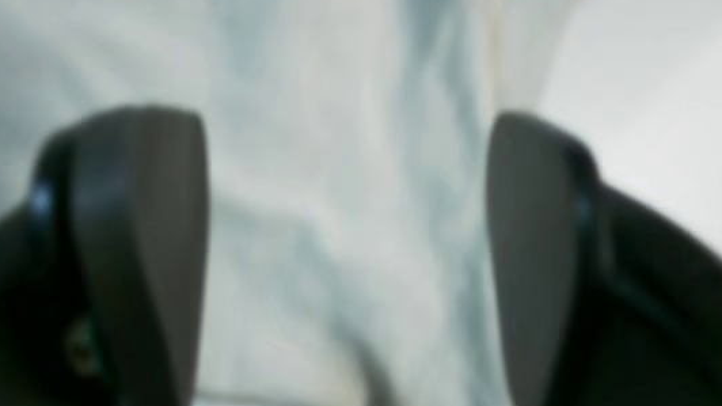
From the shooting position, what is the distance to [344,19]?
21.9cm

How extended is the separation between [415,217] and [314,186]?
0.108 feet

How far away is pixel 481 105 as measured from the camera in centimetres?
23.2

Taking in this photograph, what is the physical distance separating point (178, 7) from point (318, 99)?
0.046 metres

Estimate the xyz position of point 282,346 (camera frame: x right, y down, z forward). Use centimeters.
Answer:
(-2.3, 4.1, 21.2)

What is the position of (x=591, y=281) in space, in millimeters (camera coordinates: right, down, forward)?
(25, 9, 81)

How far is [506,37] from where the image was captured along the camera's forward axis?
23.5cm

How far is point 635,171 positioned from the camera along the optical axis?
0.819 feet

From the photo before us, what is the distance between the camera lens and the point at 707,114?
25.9cm

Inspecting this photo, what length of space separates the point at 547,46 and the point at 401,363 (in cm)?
11.0

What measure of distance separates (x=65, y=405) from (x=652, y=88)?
0.721 feet

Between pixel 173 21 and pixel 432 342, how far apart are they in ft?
0.394

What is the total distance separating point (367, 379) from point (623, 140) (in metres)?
0.115

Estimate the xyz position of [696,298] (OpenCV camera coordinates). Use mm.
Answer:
(33, 9, 73)

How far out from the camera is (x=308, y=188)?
8.45 inches

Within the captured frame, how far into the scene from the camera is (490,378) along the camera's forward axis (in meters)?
0.234

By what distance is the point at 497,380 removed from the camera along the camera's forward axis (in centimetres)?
23.5

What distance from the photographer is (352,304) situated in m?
0.219
